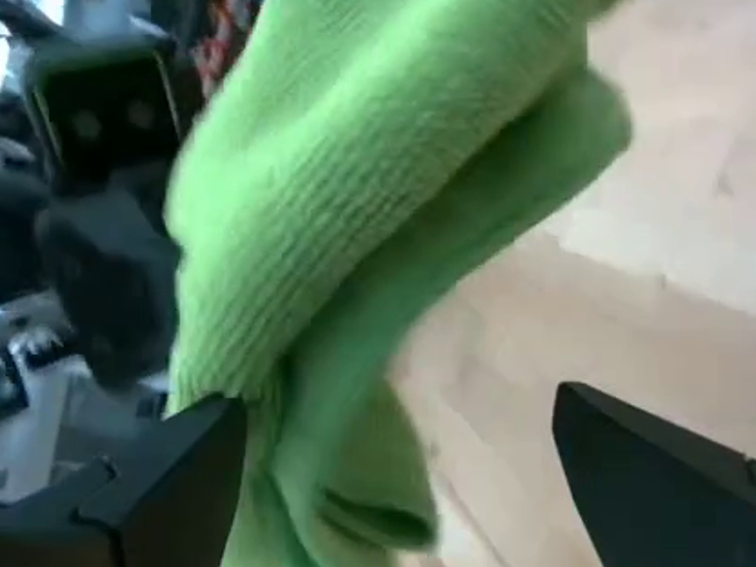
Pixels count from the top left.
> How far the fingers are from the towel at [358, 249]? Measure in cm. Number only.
3.0
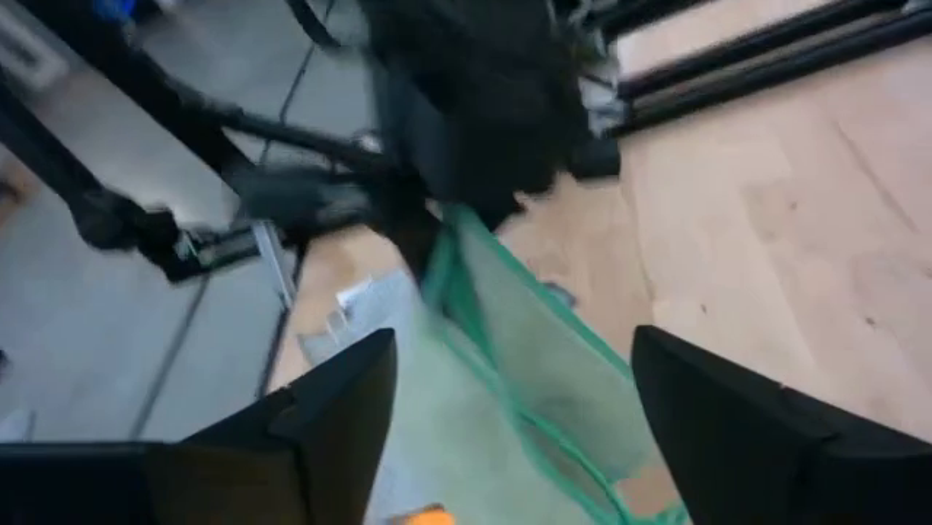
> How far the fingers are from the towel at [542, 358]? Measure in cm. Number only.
11.6
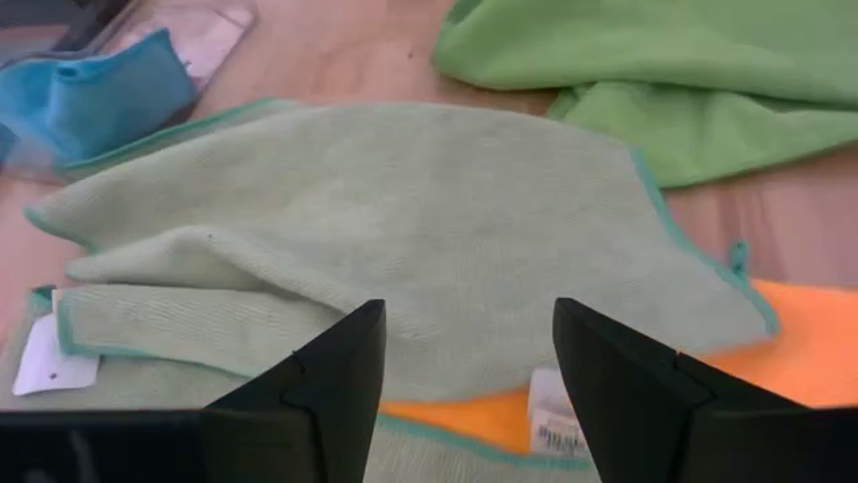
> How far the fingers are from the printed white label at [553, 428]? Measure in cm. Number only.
9.5
